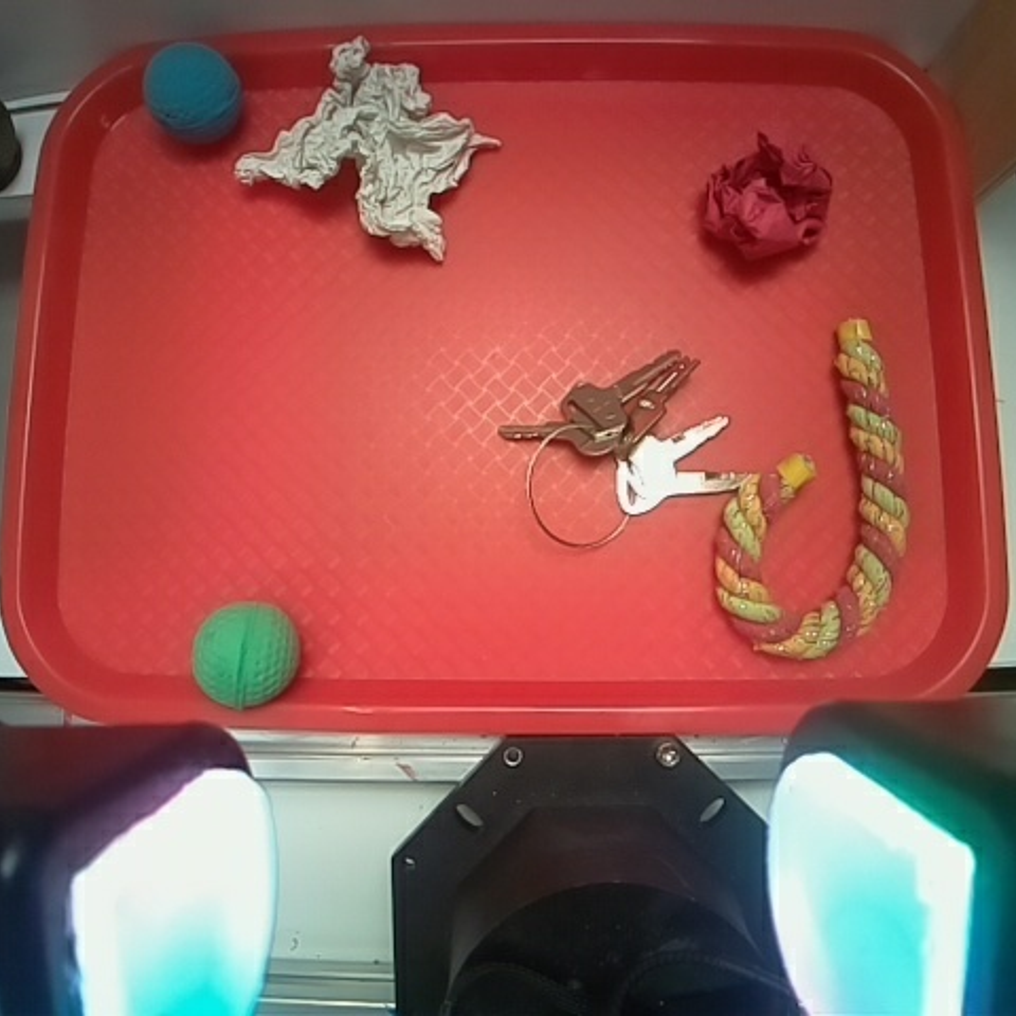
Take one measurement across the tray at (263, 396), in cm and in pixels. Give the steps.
Physical span: about 39.8 cm
Edges: (15, 379), (989, 379)
Apparent span = 989 - 15 = 974 px
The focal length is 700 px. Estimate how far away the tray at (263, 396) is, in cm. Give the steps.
Distance = focal length * physical span / apparent span = 700 * 39.8 / 974 = 28.6 cm
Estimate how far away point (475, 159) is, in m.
0.300
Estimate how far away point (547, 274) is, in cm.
29.2
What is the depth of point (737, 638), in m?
0.271
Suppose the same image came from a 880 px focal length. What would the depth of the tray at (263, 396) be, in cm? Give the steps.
Distance = focal length * physical span / apparent span = 880 * 39.8 / 974 = 36.0 cm
